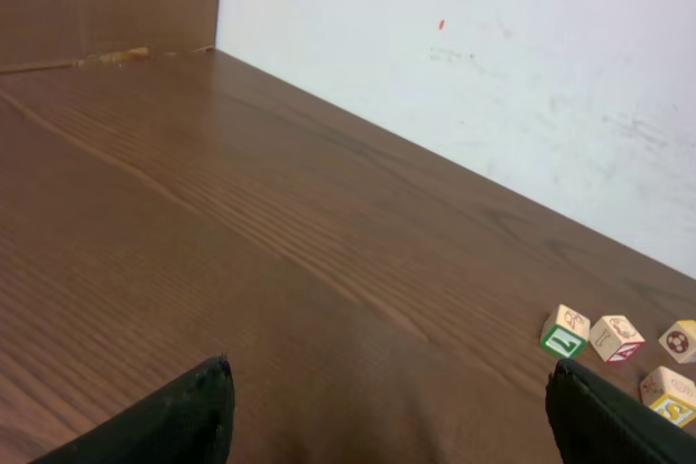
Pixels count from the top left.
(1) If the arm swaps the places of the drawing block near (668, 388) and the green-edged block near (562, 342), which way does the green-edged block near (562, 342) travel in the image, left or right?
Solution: Right
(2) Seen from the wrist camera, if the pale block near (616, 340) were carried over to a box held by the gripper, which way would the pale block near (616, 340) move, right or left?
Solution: Left
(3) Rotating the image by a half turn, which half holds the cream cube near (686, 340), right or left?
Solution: Left
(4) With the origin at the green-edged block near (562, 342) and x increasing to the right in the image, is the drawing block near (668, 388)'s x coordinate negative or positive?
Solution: Positive
